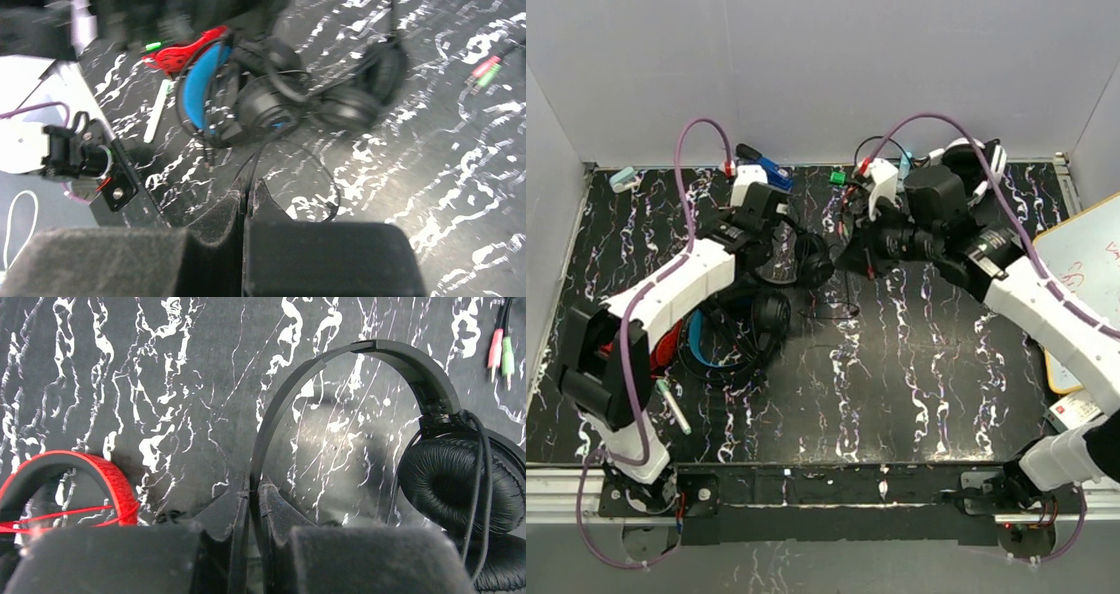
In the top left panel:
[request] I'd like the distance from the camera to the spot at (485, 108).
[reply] It's roughly 34.0 centimetres from the lens.
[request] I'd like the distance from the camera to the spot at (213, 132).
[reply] It's roughly 39.3 centimetres from the lens.
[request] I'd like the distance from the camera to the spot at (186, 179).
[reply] It's roughly 46.7 centimetres from the lens.
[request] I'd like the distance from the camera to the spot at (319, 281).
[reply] It's roughly 2.9 centimetres from the lens.
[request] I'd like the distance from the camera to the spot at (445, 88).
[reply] It's roughly 35.8 centimetres from the lens.
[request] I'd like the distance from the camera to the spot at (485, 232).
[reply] It's roughly 32.0 centimetres from the lens.
